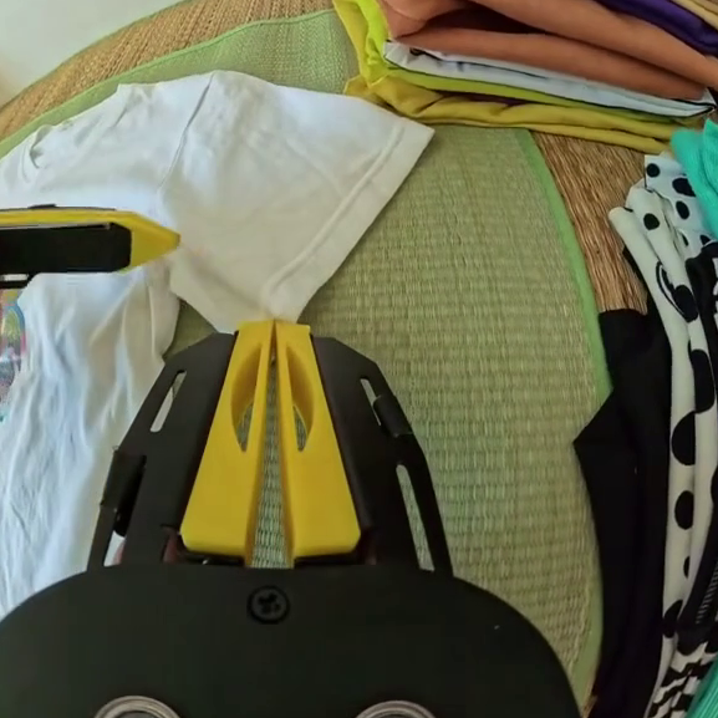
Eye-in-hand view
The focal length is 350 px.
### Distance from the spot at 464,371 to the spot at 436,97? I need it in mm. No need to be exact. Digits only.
191

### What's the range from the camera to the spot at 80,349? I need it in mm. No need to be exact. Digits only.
189

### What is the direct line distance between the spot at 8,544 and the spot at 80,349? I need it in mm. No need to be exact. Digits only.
168

